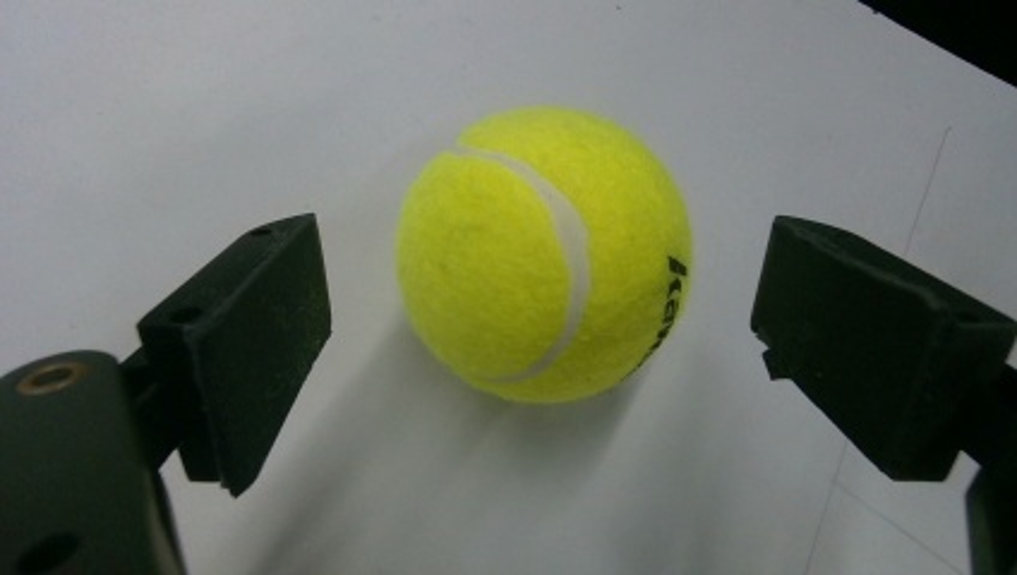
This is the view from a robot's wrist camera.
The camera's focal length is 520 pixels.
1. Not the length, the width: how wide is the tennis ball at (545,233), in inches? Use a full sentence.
To grasp the tennis ball at (545,233), the gripper must open about 2.4 inches.
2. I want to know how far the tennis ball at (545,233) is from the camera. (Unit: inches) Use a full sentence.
The camera's distance to the tennis ball at (545,233) comes out to 3.6 inches.
